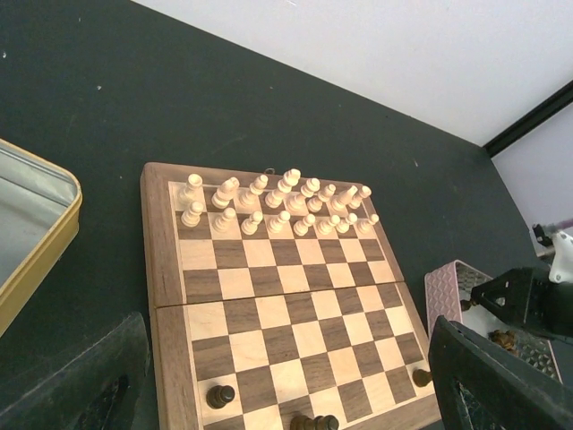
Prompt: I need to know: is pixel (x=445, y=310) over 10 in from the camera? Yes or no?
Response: Yes

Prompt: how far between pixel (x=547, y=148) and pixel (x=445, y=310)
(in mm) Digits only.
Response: 602

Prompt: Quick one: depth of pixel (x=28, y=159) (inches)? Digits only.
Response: 10.0

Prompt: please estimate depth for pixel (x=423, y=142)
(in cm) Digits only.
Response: 70.6

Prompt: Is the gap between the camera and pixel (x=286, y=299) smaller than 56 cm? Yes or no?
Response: Yes

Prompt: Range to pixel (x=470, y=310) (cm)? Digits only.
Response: 49.3

